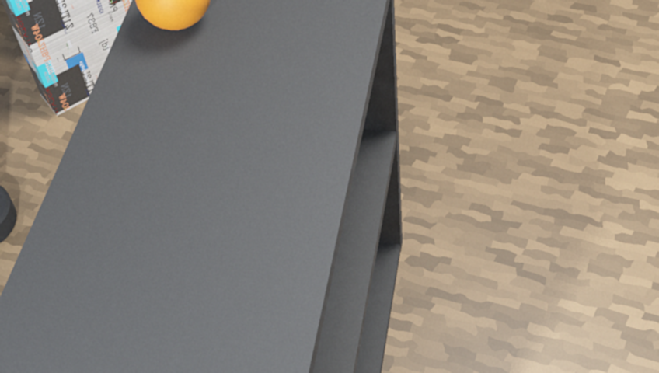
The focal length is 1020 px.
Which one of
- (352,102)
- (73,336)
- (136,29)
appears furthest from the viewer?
(136,29)

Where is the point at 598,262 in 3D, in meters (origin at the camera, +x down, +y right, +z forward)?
(0.088, 0.314, 1.191)

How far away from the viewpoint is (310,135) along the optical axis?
0.80 meters

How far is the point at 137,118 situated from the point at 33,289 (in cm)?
17.1

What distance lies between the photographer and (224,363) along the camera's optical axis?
67.2cm

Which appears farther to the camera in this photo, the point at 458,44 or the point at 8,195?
the point at 458,44

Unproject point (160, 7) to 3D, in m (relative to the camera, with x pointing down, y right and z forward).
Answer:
(-0.148, -0.140, 0.848)

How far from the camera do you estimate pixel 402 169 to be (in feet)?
4.28

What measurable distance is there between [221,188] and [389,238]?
46.6 centimetres

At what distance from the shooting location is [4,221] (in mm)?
1262

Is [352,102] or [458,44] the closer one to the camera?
[352,102]

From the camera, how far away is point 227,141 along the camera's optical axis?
0.80m

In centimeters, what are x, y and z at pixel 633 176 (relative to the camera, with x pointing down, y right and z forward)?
(-1.2, 37.7, 126.8)

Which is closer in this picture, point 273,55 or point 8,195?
point 273,55

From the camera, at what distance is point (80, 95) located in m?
1.42

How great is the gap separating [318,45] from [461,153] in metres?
0.49

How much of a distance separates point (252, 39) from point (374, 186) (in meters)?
0.22

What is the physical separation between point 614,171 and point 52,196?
0.76 m

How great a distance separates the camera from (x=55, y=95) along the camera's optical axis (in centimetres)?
138.9

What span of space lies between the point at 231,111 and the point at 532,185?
563 mm

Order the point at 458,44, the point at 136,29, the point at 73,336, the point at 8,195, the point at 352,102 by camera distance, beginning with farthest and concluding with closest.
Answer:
the point at 458,44
the point at 8,195
the point at 136,29
the point at 352,102
the point at 73,336

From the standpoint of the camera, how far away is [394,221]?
1178 mm

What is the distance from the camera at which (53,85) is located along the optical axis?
1375mm
